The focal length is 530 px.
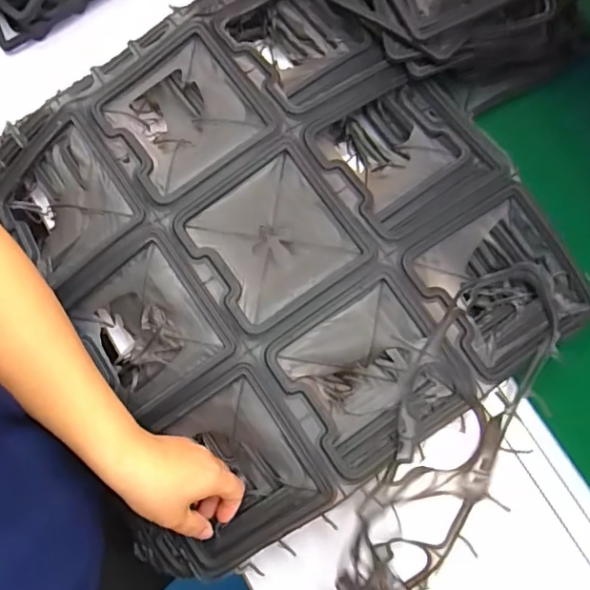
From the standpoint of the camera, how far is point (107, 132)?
55.2 centimetres

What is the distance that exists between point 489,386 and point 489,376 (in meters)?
0.010

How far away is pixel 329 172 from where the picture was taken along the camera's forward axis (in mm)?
545

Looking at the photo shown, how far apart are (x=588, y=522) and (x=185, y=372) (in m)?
0.423

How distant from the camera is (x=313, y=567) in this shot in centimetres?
51.8

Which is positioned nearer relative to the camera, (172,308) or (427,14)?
(172,308)

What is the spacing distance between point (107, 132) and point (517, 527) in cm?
57.7

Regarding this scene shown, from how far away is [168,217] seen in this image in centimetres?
52.4

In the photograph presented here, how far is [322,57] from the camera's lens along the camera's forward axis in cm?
59.1

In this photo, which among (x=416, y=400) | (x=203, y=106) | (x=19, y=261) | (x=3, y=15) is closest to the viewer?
(x=19, y=261)

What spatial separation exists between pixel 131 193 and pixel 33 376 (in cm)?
24.2

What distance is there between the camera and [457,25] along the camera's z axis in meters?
0.556

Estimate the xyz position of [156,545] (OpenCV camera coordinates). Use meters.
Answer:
(-0.142, 0.255, 0.503)

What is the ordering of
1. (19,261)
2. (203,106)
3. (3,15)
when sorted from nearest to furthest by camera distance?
(19,261), (203,106), (3,15)

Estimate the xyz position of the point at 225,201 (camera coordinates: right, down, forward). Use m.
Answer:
(-0.074, -0.090, 0.536)

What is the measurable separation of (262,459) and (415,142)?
350 mm

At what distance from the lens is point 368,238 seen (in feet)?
1.723

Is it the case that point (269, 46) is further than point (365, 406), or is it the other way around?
point (269, 46)

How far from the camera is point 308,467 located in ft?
1.559

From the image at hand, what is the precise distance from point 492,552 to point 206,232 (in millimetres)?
429

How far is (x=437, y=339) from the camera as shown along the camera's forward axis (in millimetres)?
497

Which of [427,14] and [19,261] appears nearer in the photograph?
[19,261]

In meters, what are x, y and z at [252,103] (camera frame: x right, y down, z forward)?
(-0.048, -0.188, 0.549)
